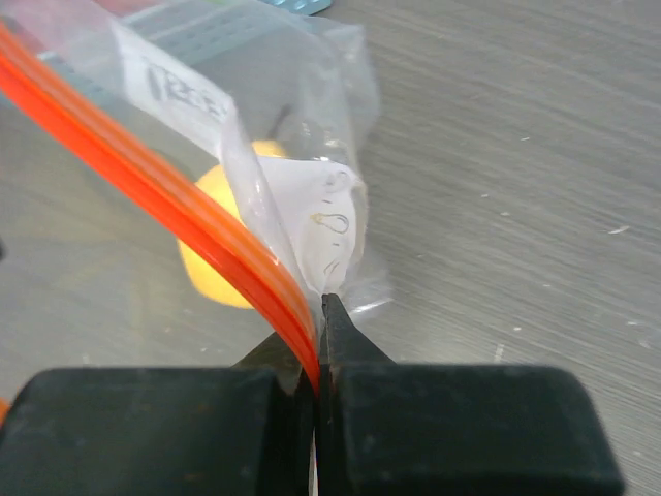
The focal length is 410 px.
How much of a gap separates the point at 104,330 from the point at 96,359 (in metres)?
0.03

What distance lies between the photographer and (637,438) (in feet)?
0.99

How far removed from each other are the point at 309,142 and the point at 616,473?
0.32m

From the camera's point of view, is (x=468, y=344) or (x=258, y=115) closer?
(x=468, y=344)

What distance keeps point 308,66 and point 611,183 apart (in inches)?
10.33

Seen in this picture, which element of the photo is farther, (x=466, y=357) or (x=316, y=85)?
(x=316, y=85)

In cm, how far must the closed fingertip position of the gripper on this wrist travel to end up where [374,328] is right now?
18.1

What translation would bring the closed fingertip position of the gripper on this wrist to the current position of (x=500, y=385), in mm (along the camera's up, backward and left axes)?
(7, 116, -17)

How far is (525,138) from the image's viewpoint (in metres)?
0.33

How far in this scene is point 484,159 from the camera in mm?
326

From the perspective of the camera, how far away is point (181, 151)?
34.9 cm

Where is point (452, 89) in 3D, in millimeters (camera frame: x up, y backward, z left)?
(135, -333, -105)

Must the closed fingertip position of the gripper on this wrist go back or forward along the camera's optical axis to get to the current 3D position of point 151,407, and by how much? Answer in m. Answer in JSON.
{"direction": "back", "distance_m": 0.117}

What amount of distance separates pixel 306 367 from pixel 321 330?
0.02 metres

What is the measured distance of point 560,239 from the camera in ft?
1.04

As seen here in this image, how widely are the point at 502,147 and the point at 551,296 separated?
0.406ft

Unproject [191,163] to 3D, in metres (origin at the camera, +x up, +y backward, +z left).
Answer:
(0.076, -0.346, 0.114)

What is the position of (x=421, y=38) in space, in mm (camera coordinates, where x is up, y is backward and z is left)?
(180, -338, -81)

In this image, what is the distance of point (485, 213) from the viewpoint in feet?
1.06

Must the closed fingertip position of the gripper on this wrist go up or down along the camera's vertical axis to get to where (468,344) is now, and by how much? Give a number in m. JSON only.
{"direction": "down", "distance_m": 0.054}

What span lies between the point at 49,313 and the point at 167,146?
174 mm

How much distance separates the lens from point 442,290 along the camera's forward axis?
0.32 m

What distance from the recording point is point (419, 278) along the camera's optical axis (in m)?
0.32

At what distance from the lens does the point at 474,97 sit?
33.1 centimetres
